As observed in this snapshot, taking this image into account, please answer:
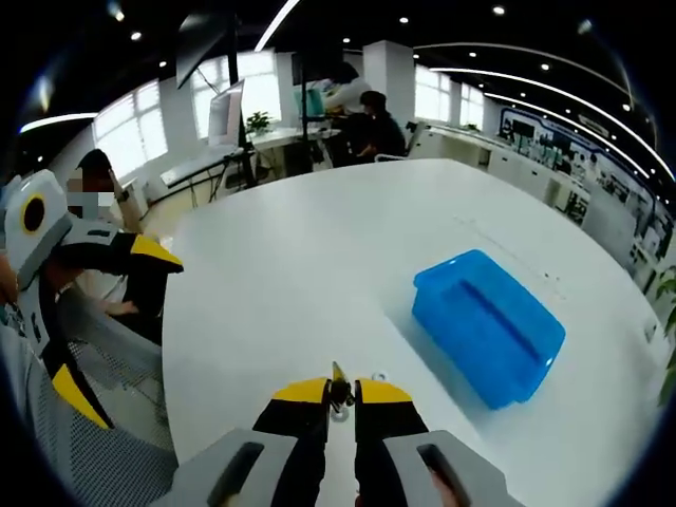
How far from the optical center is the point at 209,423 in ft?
0.489

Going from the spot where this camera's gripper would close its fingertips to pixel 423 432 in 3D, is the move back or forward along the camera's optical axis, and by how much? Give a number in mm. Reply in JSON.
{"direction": "back", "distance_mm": 71}

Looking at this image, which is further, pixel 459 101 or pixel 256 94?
pixel 459 101

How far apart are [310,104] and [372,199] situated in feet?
4.775

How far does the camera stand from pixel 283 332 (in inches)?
9.24

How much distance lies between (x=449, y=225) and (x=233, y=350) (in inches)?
16.62

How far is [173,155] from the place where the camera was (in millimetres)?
2758

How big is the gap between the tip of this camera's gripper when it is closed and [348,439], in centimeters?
8.2

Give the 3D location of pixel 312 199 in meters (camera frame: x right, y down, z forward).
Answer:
(-0.067, -0.169, 0.504)

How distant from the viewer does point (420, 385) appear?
18.3 centimetres

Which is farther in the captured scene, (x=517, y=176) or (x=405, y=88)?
(x=405, y=88)

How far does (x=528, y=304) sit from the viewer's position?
18.9 cm

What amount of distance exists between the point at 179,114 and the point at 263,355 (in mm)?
4441

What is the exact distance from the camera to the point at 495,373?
0.459ft

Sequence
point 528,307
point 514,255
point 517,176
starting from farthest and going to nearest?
point 517,176, point 514,255, point 528,307

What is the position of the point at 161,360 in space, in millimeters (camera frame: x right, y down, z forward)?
(-231, 115, 201)

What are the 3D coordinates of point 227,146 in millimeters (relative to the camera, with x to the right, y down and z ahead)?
(-377, -416, 592)

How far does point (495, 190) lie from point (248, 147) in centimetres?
90.3

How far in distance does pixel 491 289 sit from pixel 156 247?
352 millimetres

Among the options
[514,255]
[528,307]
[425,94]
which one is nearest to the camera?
[528,307]

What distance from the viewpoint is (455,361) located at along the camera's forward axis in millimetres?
192

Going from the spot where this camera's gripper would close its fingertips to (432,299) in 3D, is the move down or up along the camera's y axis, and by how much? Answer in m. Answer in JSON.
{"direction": "up", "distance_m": 0.034}

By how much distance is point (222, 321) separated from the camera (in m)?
0.244

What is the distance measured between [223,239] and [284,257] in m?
0.157

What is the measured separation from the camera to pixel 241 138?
0.660 metres

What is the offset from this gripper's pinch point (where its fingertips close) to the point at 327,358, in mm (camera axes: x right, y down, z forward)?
(-17, 25, 84)

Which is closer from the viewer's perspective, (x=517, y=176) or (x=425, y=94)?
(x=517, y=176)
